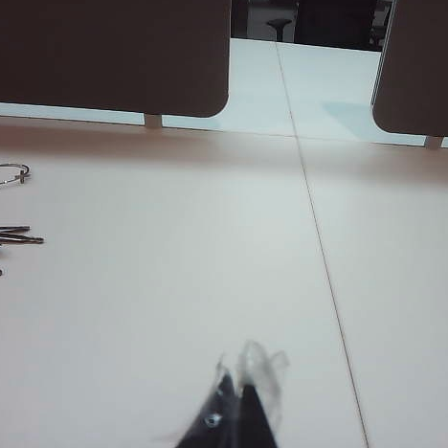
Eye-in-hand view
[request] Whether the earring @ (x=23, y=177) is to the gripper's right.
[reply] no
[request] if the hand moves 10 inches straight ahead, does it still fall short of the earring @ (x=23, y=177)
[reply] yes
